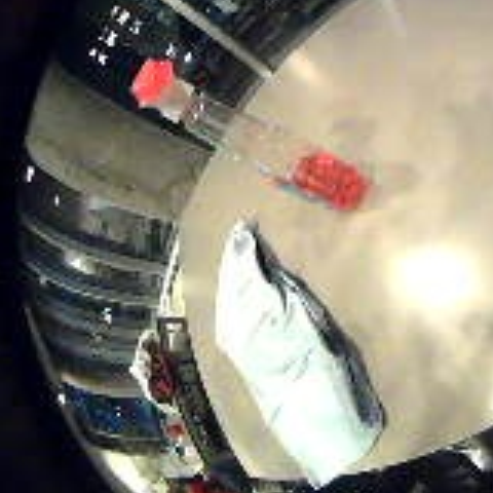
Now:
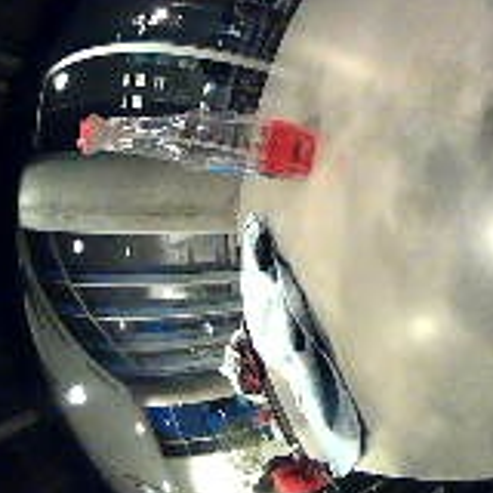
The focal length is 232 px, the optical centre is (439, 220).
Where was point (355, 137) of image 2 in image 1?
[422, 204]
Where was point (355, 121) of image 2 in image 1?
[422, 193]
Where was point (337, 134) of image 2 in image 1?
[398, 194]
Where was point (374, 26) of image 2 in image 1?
[441, 124]
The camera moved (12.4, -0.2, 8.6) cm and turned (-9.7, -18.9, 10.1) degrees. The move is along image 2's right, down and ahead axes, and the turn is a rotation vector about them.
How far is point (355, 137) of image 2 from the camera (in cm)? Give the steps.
Match in image 1: (422, 204)
Lens distortion: too large to triangulate
Depth ~ 16.7 cm
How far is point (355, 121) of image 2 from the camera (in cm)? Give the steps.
Match in image 1: (422, 193)
Lens distortion: too large to triangulate
Depth ~ 16.8 cm
